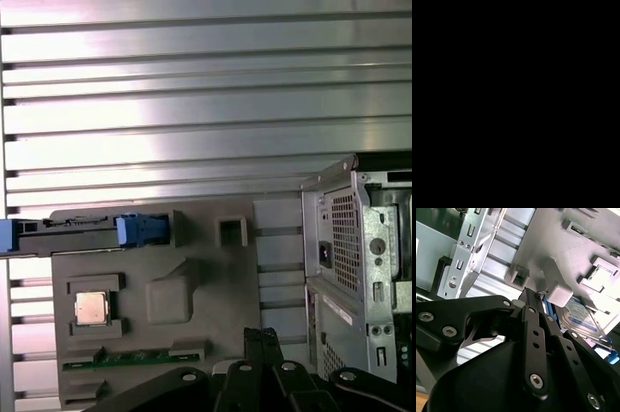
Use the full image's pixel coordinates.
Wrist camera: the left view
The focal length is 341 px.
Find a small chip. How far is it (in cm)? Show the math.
Position in the image: (91, 307)
Edges: (74, 308), (108, 308)
Size in pixels = 108 - 74 = 34 px
Physical size ≈ 3.4 cm
Distance from the camera = focal length × physical size / size in pixels = 341 × 3.4 / 34 = 34.1 cm
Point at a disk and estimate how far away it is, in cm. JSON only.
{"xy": [69, 235], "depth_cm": 21.2}
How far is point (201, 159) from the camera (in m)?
0.373
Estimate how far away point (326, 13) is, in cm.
38.0
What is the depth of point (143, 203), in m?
0.370
